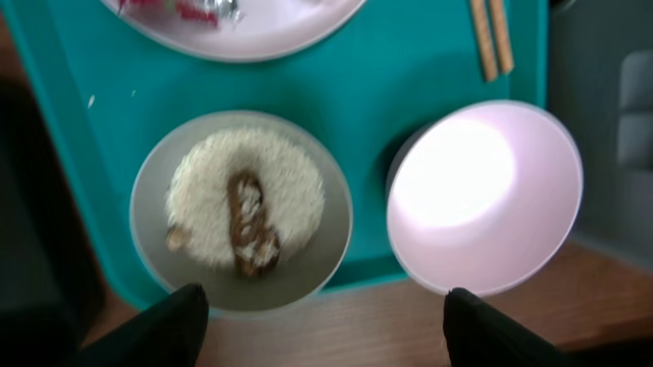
Query: What's the left-right and up-down distance between where the gripper is pointing and the plate at (x=282, y=25)?
[A] 1.0 in left, 2.8 in down
[B] 1.0 in right, 2.8 in up
[C] 1.0 in right, 2.8 in down
[D] 1.0 in left, 2.8 in up
Result: D
Query: How far should you strafe to line up with the pale pink bowl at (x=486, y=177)?
[A] 4.4 in right
[B] 4.4 in left
Result: A
Query: Would a 7.3 in advance of the TCP along its approach vector fall short of the pale pink bowl?
[A] Yes
[B] No
Result: B
